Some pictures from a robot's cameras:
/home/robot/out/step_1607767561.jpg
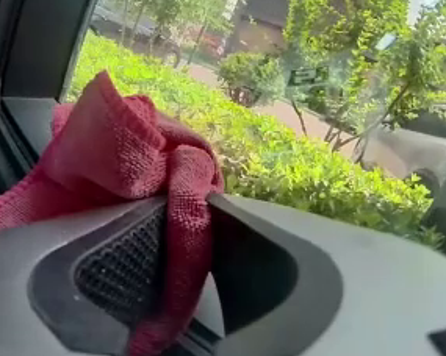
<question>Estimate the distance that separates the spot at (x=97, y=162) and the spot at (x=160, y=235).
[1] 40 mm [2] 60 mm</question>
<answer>[1]</answer>
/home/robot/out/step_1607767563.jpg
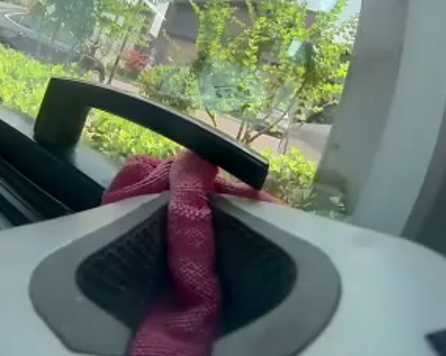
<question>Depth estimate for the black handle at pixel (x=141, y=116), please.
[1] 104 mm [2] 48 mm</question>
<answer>[1]</answer>
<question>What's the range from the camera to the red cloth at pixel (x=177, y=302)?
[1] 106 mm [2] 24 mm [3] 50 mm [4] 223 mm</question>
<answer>[1]</answer>
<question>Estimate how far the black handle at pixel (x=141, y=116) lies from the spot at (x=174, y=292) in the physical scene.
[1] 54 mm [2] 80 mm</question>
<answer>[2]</answer>
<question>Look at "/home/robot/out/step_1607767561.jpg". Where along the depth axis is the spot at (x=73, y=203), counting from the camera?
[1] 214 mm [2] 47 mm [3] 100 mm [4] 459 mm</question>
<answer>[3]</answer>
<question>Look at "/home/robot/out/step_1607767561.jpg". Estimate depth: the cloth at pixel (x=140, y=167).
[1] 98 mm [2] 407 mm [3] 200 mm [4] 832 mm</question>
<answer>[1]</answer>
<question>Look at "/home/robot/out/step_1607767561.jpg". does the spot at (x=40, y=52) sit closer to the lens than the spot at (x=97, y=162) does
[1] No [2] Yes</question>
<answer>[1]</answer>
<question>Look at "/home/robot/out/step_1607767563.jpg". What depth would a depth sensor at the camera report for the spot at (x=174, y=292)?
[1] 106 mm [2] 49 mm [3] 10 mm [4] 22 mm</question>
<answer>[1]</answer>
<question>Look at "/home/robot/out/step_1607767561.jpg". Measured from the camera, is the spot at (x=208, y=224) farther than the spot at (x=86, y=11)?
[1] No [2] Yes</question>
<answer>[1]</answer>
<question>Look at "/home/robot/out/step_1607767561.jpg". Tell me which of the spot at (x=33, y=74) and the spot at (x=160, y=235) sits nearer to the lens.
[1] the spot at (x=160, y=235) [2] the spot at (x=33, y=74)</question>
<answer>[1]</answer>
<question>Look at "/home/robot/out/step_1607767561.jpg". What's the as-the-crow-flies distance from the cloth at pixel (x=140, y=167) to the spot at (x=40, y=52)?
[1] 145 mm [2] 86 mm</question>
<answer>[1]</answer>
